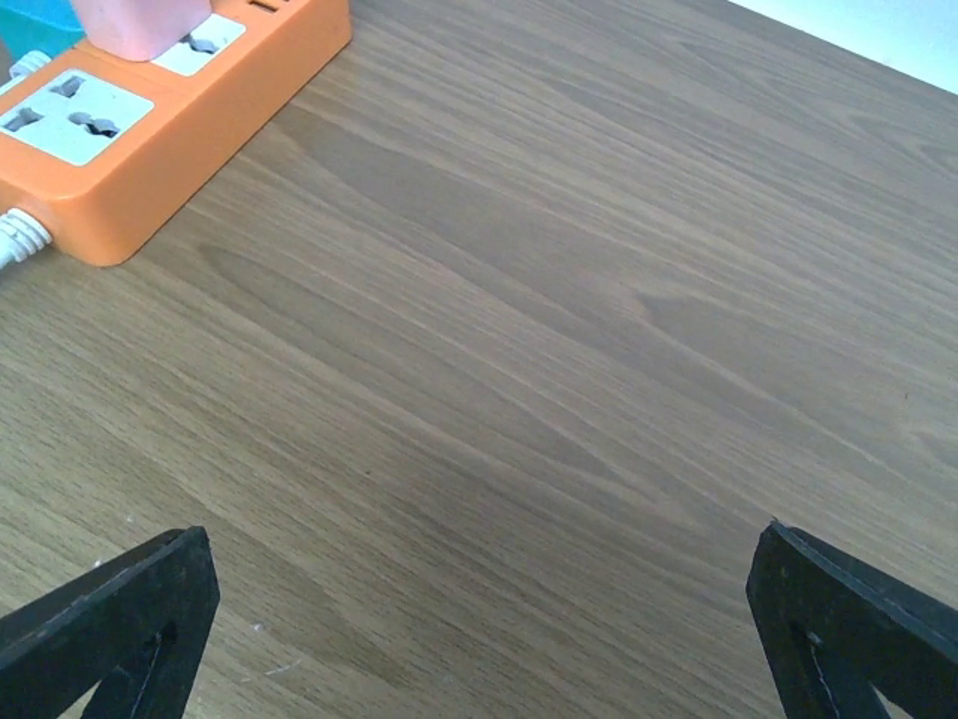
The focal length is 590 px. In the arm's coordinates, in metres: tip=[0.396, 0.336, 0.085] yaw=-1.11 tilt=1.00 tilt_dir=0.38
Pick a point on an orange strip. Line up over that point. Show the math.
Orange strip: at (150, 105)
Spot straight below the gripper: (450, 618)
Gap right in the image ≈ -0.105 m
Gap up in the image ≈ 0.148 m
Image right, in the arm's axes = (cos(yaw), sin(yaw)) = (cos(-1.11), sin(-1.11)) = (0.445, -0.896)
Image up, in the arm's axes = (-sin(yaw), cos(yaw)) = (0.896, 0.445)
Move = gap right × image right + gap up × image up = -0.105 × (0.445, -0.896) + 0.148 × (0.896, 0.445) = (0.086, 0.160) m
Goal = tip + move = (0.396, 0.336) + (0.086, 0.160) = (0.482, 0.496) m
Length of the move = √(0.086² + 0.160²) = 0.182 m
Already lined up (within 0.02 m)? 0.182 ≥ 0.02, so no
